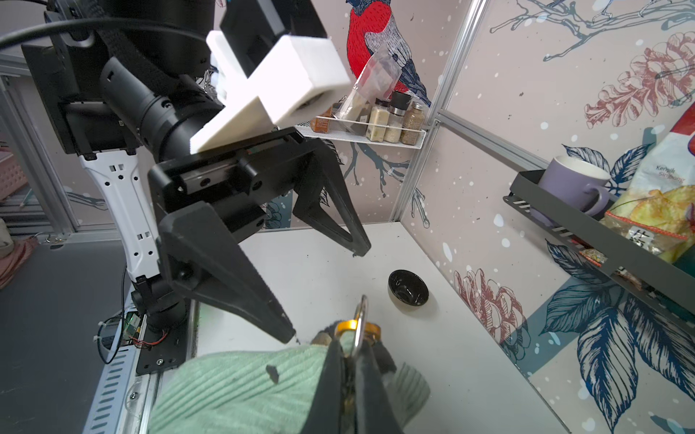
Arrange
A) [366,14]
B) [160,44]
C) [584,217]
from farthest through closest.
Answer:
1. [366,14]
2. [584,217]
3. [160,44]

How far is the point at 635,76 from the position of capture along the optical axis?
0.455 meters

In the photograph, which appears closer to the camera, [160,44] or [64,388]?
[160,44]

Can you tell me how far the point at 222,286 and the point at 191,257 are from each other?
3.3 cm

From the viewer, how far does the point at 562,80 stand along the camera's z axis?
0.552 metres

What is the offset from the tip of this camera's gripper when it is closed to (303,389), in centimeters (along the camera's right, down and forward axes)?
(-2.0, 1.9, 0.9)

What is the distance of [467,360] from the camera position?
1.980 ft

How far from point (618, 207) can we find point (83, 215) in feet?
3.753

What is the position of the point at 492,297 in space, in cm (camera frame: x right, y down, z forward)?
(42.6, 22.8, 72.0)

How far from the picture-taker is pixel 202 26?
0.149 m

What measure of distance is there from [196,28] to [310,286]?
0.595 m

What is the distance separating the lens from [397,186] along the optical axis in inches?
39.21

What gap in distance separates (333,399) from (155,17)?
7.72 inches

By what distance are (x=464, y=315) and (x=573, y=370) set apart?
242 millimetres

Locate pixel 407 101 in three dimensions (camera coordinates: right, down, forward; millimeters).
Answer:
(169, -302, 702)

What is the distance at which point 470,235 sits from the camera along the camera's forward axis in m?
0.787

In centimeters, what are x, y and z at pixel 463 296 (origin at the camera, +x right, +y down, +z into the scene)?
(37.7, 24.9, 79.8)

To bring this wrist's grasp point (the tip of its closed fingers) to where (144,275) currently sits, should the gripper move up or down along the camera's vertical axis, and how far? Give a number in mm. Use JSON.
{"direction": "down", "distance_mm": 46}

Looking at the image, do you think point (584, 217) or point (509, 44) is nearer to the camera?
point (584, 217)

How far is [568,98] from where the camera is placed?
21.46 inches

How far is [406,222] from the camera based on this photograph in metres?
1.044

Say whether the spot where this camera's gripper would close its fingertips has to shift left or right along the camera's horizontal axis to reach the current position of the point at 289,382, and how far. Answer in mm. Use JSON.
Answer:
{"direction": "left", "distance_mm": 27}

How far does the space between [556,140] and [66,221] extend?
3.957 feet

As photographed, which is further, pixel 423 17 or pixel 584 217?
pixel 423 17

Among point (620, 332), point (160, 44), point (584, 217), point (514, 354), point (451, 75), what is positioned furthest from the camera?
point (451, 75)

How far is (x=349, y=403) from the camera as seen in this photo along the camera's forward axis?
7.5 cm

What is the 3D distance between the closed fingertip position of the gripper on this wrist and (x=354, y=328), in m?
0.012
